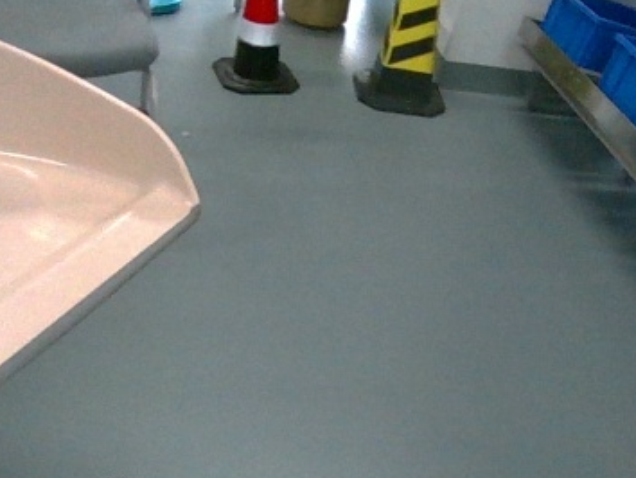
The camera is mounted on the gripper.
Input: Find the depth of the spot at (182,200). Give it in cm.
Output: 30.7 cm
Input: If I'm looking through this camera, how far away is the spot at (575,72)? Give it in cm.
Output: 238.2 cm
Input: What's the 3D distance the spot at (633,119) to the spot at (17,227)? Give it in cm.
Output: 210.0 cm
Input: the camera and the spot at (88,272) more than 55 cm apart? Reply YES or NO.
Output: NO
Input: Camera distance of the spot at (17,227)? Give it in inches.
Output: 11.5 in
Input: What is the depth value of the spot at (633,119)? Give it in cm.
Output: 209.0 cm
